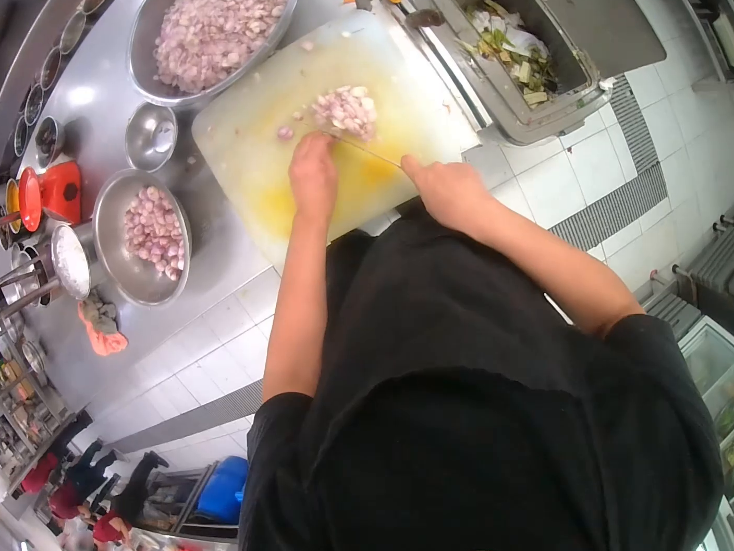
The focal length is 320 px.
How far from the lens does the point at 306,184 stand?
1.485 ft

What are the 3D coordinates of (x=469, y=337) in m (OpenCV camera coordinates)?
(0.074, 0.044, 0.221)

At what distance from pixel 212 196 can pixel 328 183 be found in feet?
0.923

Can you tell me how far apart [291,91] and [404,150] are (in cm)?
21.8

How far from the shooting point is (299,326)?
0.417 m

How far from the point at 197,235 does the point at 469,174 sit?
1.837 ft

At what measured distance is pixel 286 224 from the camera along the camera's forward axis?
1.845ft

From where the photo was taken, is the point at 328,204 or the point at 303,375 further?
the point at 328,204

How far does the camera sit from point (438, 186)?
393mm

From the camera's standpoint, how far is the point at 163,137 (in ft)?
1.756

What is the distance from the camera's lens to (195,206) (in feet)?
1.984

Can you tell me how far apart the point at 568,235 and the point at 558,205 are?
0.579ft

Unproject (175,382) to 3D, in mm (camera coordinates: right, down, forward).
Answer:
(-1433, 795, 1996)

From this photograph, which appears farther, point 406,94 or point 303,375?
point 406,94

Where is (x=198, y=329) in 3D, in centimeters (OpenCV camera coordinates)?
(-104.4, 32.9, 178.3)

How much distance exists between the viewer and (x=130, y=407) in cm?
227.8

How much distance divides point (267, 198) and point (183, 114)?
0.855 ft

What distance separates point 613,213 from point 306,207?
1.689 m

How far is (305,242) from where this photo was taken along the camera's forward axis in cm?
46.0

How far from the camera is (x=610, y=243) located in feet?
4.551
